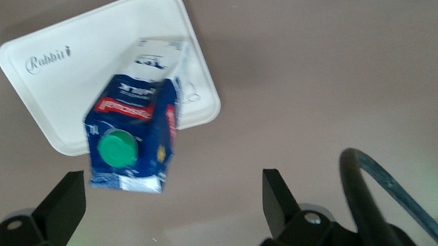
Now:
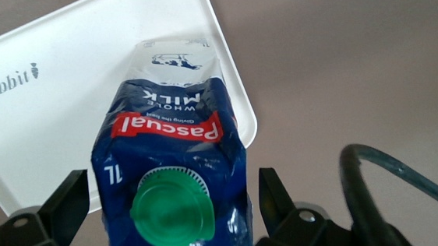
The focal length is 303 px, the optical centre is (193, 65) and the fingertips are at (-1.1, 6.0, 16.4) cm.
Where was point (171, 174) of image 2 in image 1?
[119, 133]
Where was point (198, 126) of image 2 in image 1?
[144, 110]
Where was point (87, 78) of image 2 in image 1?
[102, 59]
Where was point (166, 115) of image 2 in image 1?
[128, 101]
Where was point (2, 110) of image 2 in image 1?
[47, 74]
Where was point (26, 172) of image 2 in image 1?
[61, 114]
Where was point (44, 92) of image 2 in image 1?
[73, 66]
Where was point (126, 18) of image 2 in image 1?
[129, 22]
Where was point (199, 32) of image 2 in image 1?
[179, 35]
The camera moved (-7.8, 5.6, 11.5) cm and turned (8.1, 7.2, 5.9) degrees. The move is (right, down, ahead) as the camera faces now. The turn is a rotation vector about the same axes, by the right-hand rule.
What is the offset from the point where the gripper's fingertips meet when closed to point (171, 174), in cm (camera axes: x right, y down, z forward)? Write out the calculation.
Match in image 1: (119, 133)
Lens distortion: small
Corrected for the turn = (119, 133) rotated by (-8.1, -7.2, -5.9) degrees = (83, 194)
Shift in x = 83 − 171 = -88 px
Pixels from centre = 83 − 193 = -110 px
Depth = (focal length × move right − pixels from centre × move ahead) / shift = (303 × (-7.8) − (-110) × 11.5) / (-88) = (-2363.4 − (-1265)) / (-88) = -1098.4 / (-88) = 12.5 cm
Right of the camera = (x − centre x) × depth / focal length = (171 − 193) × 12.5 / 303 = -0.9 cm
Down from the camera = (y − centre y) × depth / focal length = (174 − 65) × 12.5 / 303 = 4.5 cm
From the fingertips = (right, down, depth) − fingertips = (-0.9, 4.5, 12.5) − (-1.1, 6.0, 16.4) = (0.2, -1.5, -3.9) cm
Is that point where the fingertips would close? no
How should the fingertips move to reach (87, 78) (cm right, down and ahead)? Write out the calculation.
Match in image 1: (102, 59)
Lens distortion: small
Corrected for the turn = (102, 59) rotated by (-8.1, -7.2, -5.9) degrees = (60, 115)
Shift in y = 115 − 78 = 37 px
Pixels from centre = 115 − 65 = 50 px
Depth = (focal length × move down − pixels from centre × move ahead) / shift = (303 × 5.6 − 50 × 11.5) / 37 = (1696.8 − 575) / 37 = 1121.8 / 37 = 30.3 cm
Right of the camera = (x − centre x) × depth / focal length = (87 − 193) × 30.3 / 303 = -10.6 cm
Down from the camera = (y − centre y) × depth / focal length = (78 − 65) × 30.3 / 303 = 1.3 cm
From the fingertips = (right, down, depth) − fingertips = (-10.6, 1.3, 30.3) − (-1.1, 6.0, 16.4) = (-9.5, -4.7, 13.9) cm
Is that point where the fingertips would close? no
